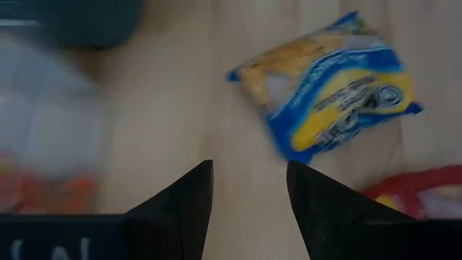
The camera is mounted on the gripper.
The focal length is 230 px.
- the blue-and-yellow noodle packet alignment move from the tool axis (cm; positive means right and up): 6.5, 2.8
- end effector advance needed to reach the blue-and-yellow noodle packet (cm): 9.1
